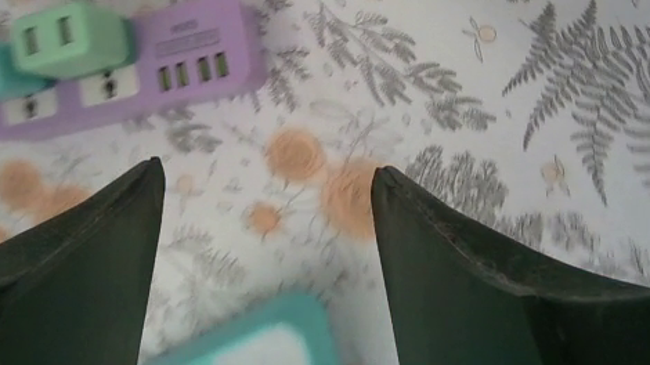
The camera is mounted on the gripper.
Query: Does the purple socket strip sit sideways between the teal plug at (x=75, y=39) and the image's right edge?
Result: Yes
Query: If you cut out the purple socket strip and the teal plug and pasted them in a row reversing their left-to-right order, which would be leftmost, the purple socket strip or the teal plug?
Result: The purple socket strip
